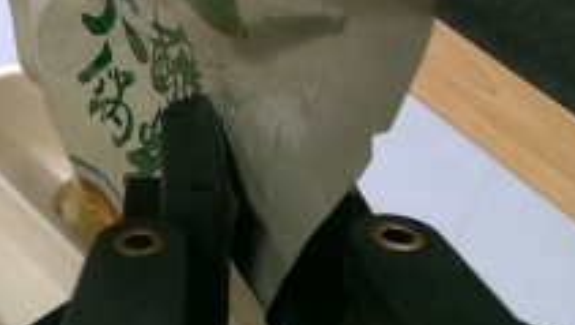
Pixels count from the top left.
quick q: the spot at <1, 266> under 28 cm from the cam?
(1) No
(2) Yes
2

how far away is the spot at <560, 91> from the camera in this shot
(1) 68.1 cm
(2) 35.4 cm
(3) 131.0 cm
3

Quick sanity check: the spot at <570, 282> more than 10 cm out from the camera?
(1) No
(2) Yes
2

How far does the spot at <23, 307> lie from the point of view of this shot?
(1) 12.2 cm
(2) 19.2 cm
2

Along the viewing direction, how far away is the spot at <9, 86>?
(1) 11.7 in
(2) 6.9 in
2

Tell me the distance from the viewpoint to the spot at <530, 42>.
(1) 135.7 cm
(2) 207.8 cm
1

